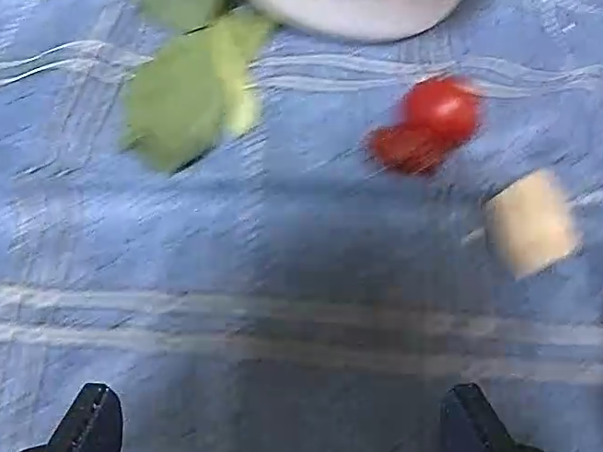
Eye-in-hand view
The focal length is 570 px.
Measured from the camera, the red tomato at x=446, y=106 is 211 millimetres away.
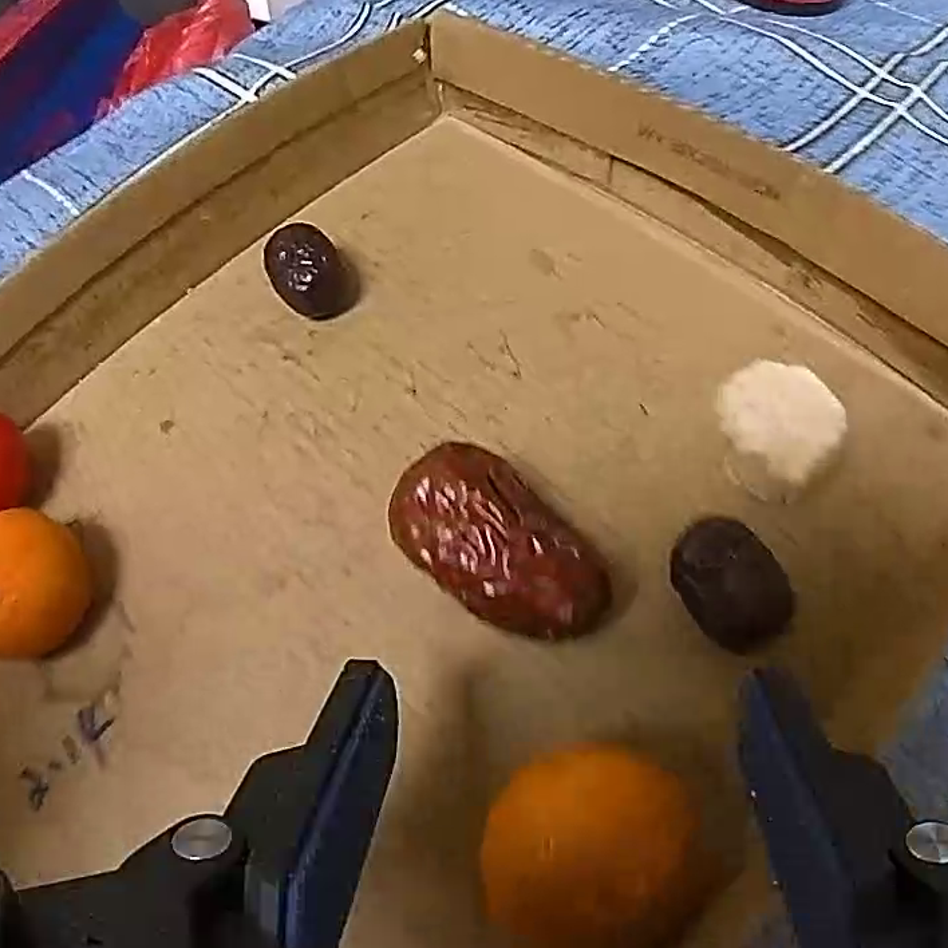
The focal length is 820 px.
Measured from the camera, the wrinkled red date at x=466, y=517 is 146 millimetres away.
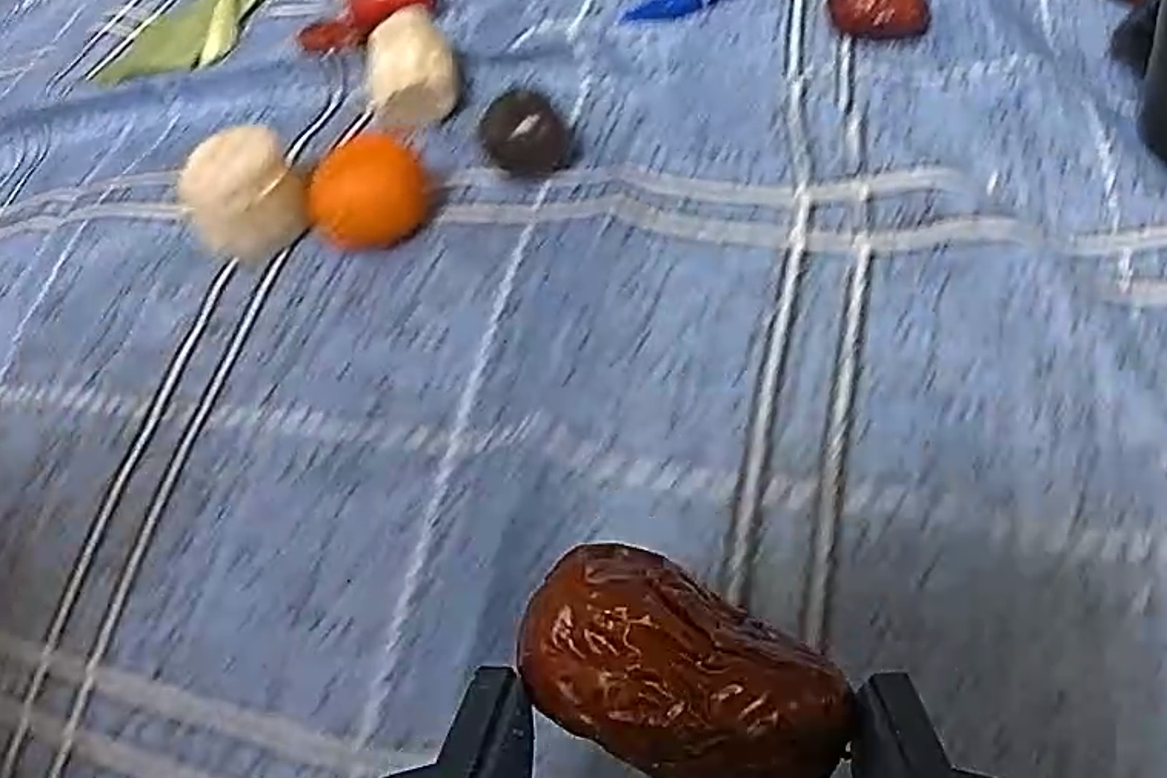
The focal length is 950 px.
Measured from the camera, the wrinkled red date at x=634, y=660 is 111 millimetres away.
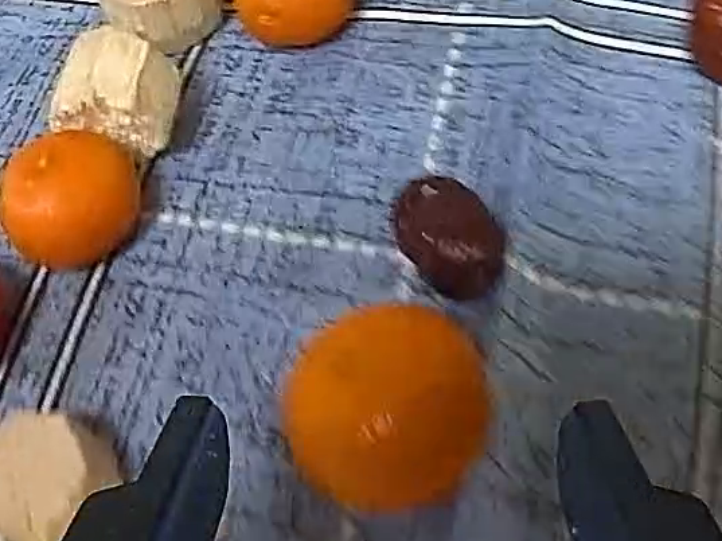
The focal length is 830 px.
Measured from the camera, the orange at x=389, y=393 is 129 millimetres away.
